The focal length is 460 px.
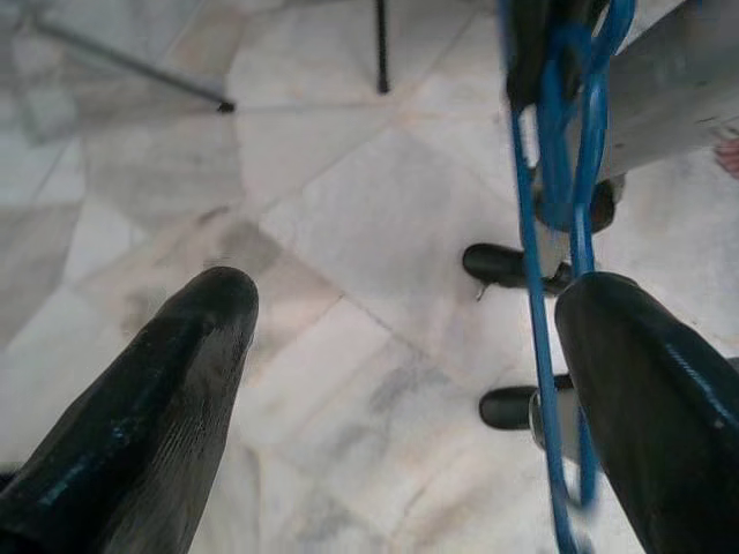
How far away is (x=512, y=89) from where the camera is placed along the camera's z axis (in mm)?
218

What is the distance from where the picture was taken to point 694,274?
764 mm

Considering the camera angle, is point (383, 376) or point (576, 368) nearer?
point (576, 368)

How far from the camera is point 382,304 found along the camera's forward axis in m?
0.800

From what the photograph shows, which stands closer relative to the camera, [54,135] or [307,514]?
[307,514]

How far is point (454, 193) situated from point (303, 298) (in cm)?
32.9

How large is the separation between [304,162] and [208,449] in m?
0.843

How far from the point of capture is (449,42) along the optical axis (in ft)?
3.008

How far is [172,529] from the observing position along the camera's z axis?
66mm

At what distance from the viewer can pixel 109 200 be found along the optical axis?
35.32 inches

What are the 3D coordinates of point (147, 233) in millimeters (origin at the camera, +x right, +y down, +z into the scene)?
(-426, -89, 875)

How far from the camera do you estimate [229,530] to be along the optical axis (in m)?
0.731

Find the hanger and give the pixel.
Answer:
(534, 290)

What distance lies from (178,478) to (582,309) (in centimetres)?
7.5

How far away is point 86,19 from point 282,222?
2.076ft

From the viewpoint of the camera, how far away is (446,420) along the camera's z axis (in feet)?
2.461

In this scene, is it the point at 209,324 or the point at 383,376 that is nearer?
the point at 209,324

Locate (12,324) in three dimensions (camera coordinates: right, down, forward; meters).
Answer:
(-0.683, 0.084, 0.873)
